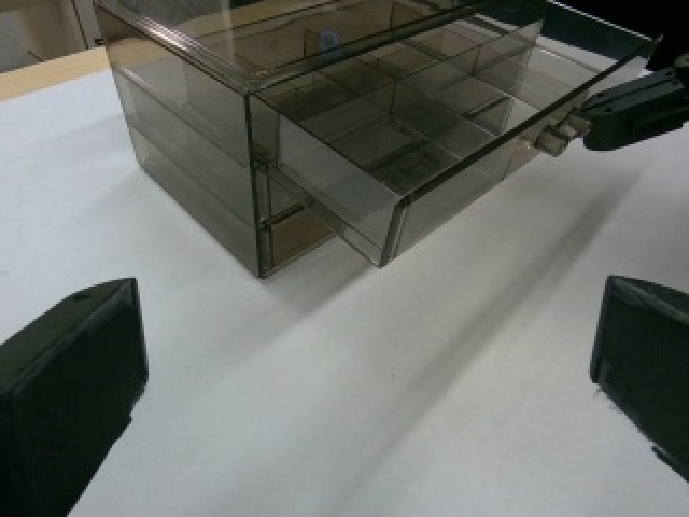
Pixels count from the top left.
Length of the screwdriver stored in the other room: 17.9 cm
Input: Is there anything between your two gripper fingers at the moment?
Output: No, the gripper is open and isn't holding anything.
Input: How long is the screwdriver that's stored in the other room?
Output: 17.9 cm
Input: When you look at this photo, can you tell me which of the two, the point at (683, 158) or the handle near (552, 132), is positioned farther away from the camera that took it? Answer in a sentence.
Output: Between the point at (683, 158) and the handle near (552, 132), the object deeper in the scene is the point at (683, 158).
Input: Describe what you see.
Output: A smoky transparent drawer unit stands on a white surface with a divided drawer pulled open, a dark robotic arm or gripper at the drawer's front on the right, and two dark gripper fingers in the foreground.
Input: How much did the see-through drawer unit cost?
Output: Can't tell from the photo.
